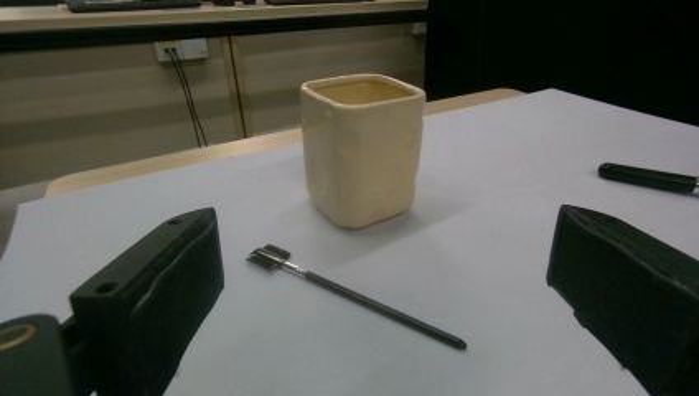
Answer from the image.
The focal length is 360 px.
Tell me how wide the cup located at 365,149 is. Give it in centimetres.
approximately 9.5 centimetres
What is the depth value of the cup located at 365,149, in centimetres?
approximately 25.8 centimetres
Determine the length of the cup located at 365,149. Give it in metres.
approximately 0.135 metres
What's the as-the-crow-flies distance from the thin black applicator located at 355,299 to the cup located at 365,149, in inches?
approximately 4.1 inches
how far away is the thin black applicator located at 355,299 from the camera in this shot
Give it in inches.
approximately 9.4 inches
